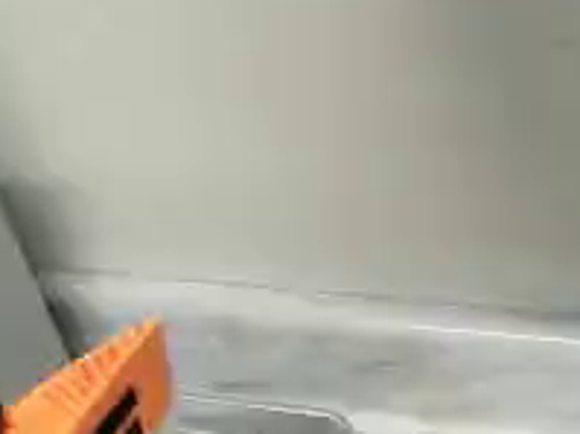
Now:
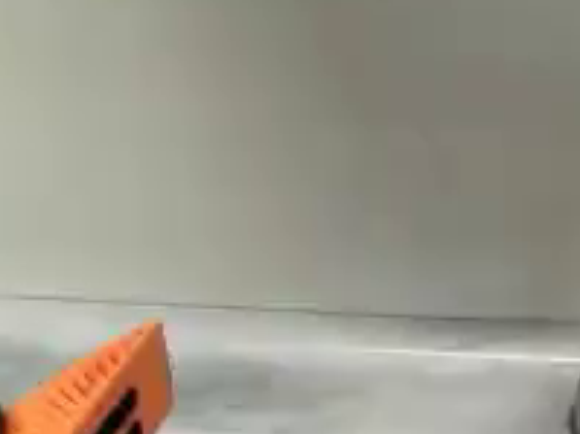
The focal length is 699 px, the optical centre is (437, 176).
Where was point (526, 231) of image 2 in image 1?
out of view
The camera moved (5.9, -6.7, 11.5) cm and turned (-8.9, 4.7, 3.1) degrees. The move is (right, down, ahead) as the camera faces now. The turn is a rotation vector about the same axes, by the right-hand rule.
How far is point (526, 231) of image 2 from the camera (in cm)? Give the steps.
Same point in image 1: out of view, so can't triangulate
Depth ≈ 35.9 cm
